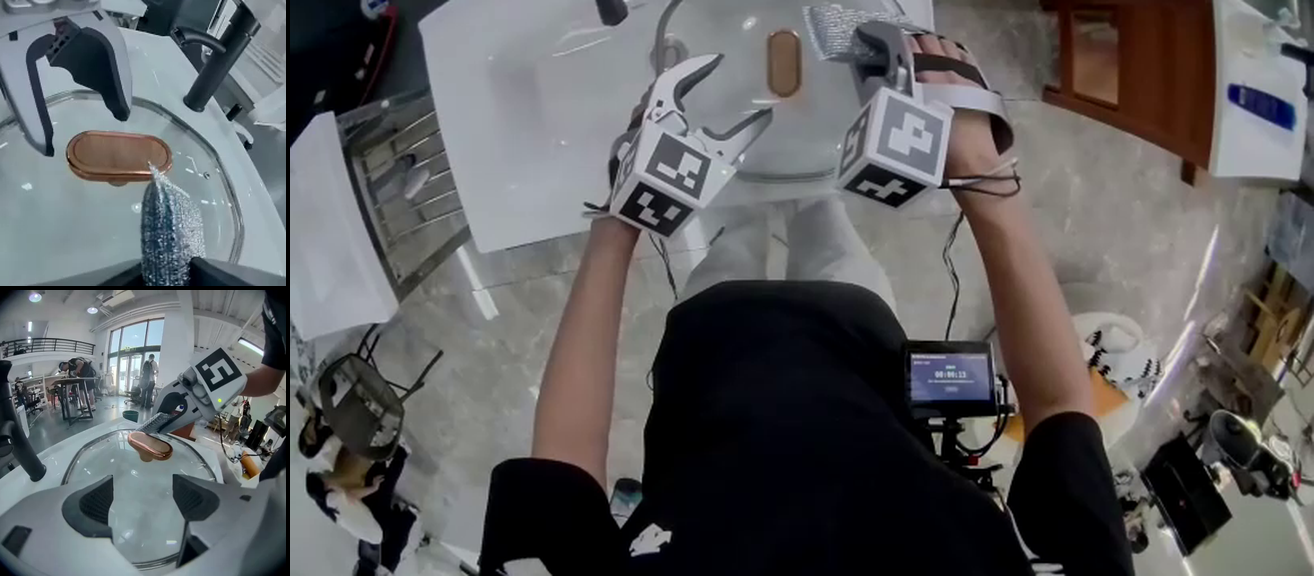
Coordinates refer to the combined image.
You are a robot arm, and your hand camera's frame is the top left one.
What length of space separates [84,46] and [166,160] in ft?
0.46

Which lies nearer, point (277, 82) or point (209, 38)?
point (209, 38)

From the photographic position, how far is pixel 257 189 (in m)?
0.21

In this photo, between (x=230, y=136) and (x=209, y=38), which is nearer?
(x=209, y=38)

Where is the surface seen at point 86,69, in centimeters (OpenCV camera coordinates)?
(-6.4, -8.2, 18.8)

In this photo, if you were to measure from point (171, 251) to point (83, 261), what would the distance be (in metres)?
0.10

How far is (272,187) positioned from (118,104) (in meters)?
1.29

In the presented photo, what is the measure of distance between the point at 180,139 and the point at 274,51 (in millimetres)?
658

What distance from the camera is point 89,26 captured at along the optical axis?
145 mm

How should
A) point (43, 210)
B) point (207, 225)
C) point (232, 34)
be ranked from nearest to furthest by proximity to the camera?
point (43, 210), point (207, 225), point (232, 34)

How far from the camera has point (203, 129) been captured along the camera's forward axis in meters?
0.28

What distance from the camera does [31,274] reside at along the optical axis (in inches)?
4.32

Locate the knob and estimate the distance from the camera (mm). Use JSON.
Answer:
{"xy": [116, 156], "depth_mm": 116}

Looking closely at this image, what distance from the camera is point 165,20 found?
1.11 metres

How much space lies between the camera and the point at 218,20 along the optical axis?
3.759 feet

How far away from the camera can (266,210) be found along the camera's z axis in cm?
19.3

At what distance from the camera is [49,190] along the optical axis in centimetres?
16.3

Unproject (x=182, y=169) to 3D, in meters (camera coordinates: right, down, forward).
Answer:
(0.053, 0.034, 0.220)
